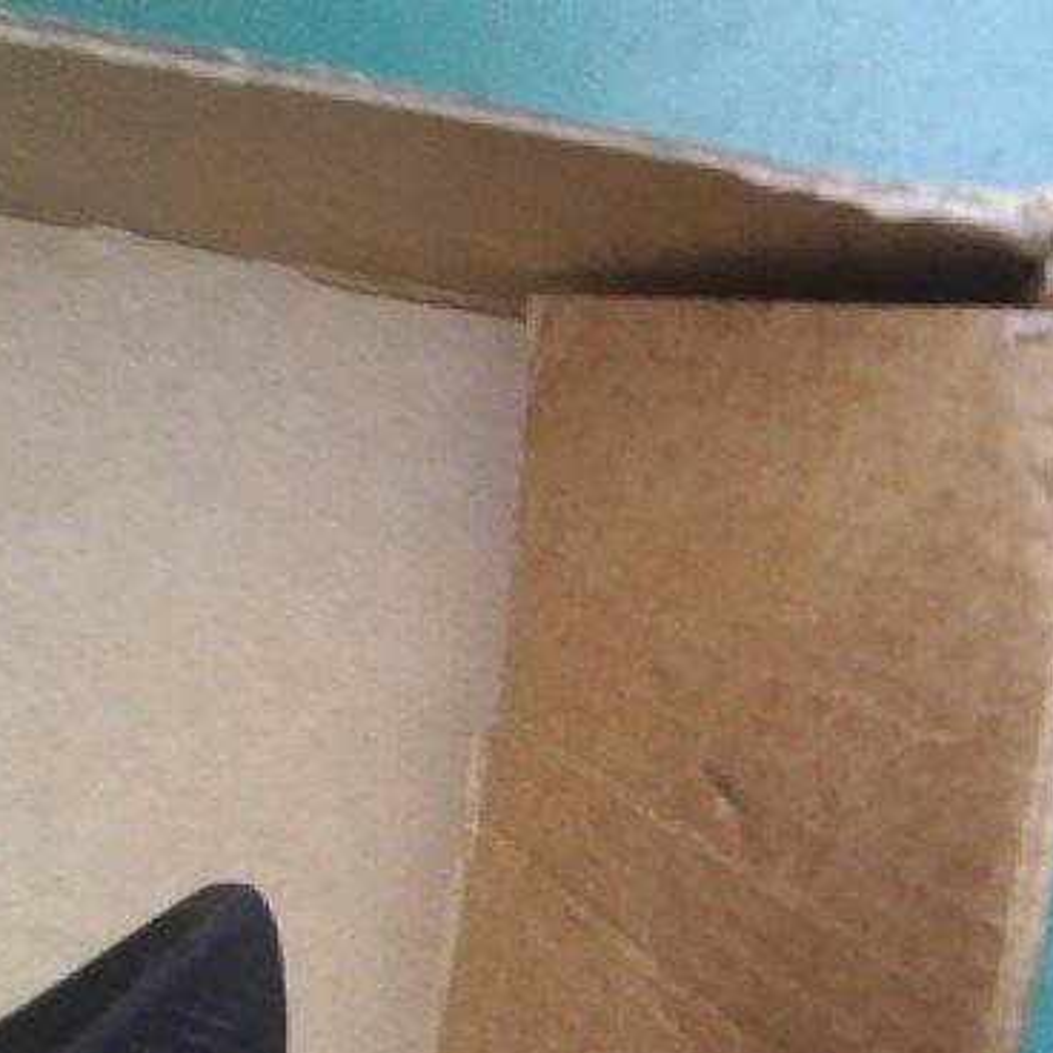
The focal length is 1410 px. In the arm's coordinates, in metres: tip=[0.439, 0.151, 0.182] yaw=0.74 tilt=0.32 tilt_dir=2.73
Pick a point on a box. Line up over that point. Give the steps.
Box: pixel (296, 359)
Where the gripper would land: (782, 917)
Offset right in the picture ≈ -0.089 m
Offset up in the picture ≈ 0.065 m
Picture right, in the arm's axes = (cos(yaw), sin(yaw)) = (cos(0.74), sin(0.74)) = (0.738, 0.674)
Picture up, in the arm's axes = (-sin(yaw), cos(yaw)) = (-0.674, 0.738)
Move = offset right * picture right + offset up * picture up = -0.089 * (0.738, 0.674) + 0.065 * (-0.674, 0.738) = (-0.109, -0.012) m
Target = tip + move = (0.439, 0.151) + (-0.109, -0.012) = (0.330, 0.139) m
Distance to move = sqrt((-0.109)^2 + (-0.012)^2) = 0.110 m
Lined up before moving (within 0.02 m)? 0.110 >= 0.02, so no
